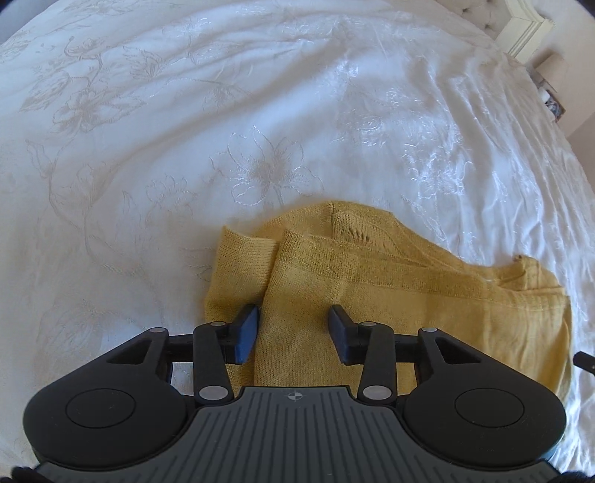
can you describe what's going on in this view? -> a black two-fingered gripper is reaching over a mustard yellow knit garment that's folded on a bed. the bed has a shiny white cover with a floral pattern. in the top right corner you can see part of a tufted headboard, and what looks like a lamp and a picture frame.
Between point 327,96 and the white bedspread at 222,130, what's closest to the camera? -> The white bedspread at 222,130 is closest.
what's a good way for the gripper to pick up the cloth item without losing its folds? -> pinch through all the layers, lift slowly
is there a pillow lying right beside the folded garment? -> no, there's only bare bedding around it.
